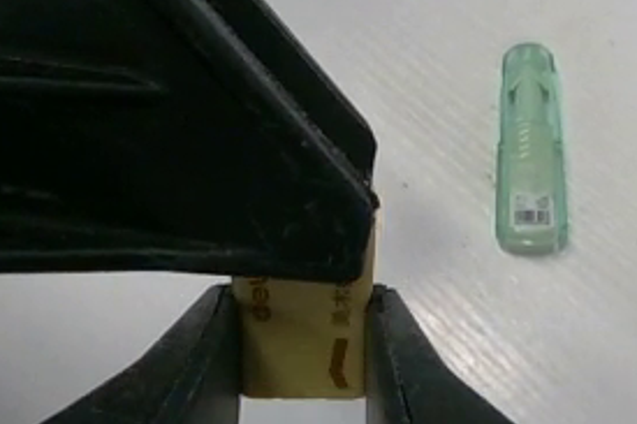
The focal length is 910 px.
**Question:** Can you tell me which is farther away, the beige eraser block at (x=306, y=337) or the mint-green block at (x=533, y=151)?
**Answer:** the mint-green block

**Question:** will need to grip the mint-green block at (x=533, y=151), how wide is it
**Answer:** 26 mm

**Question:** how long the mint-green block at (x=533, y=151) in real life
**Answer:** 88 mm

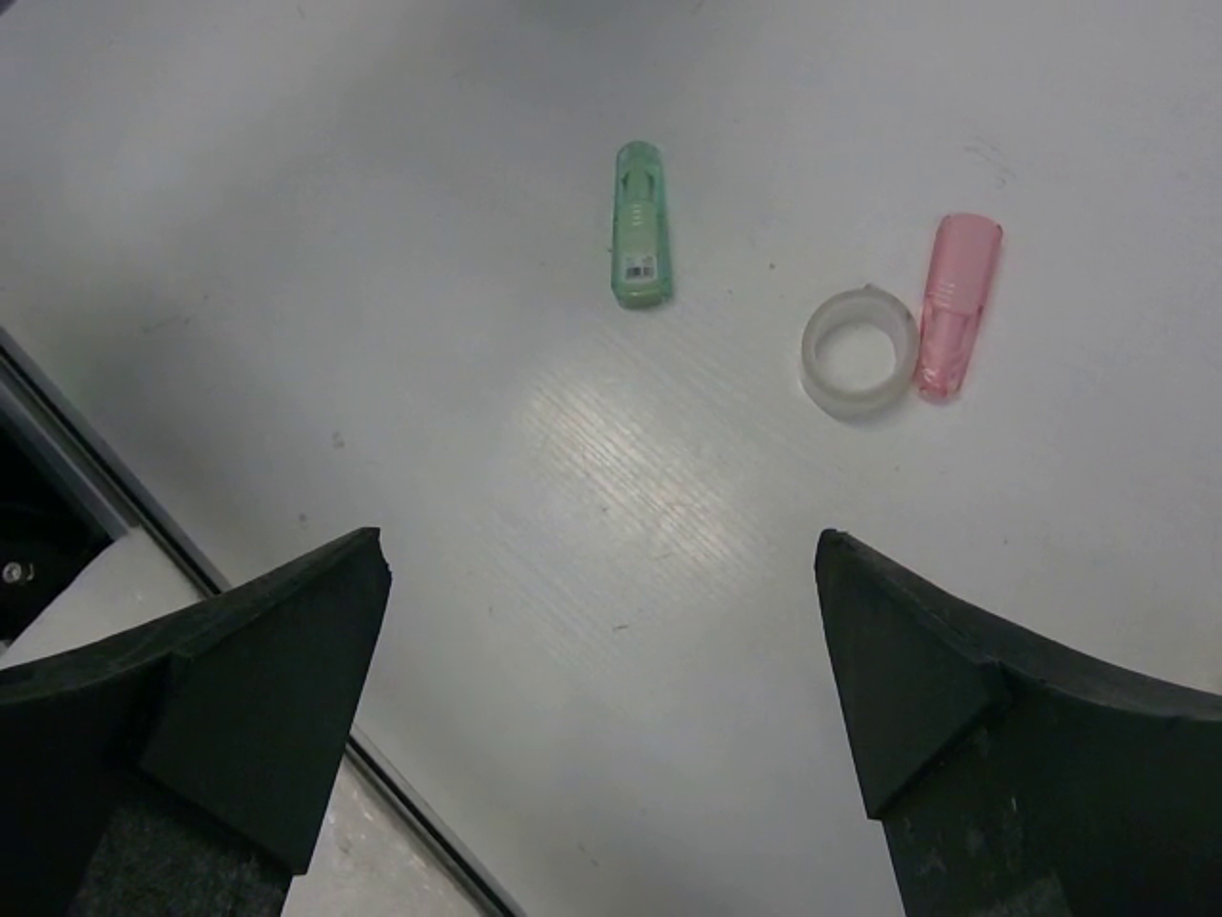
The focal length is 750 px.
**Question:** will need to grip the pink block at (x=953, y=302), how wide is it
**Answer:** 24 mm

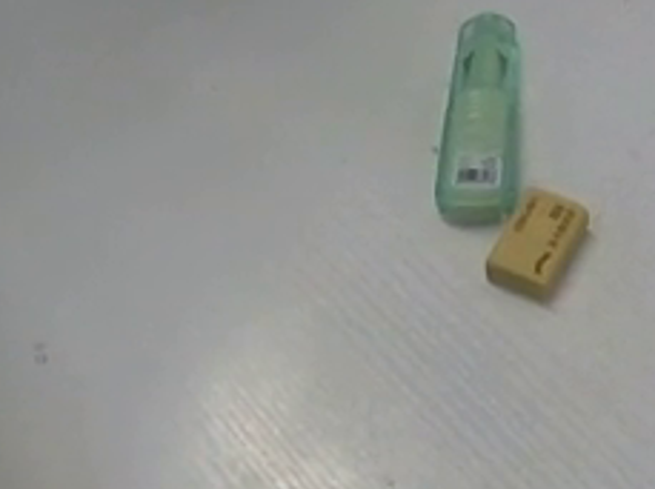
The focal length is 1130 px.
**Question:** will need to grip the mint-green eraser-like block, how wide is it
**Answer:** 26 mm

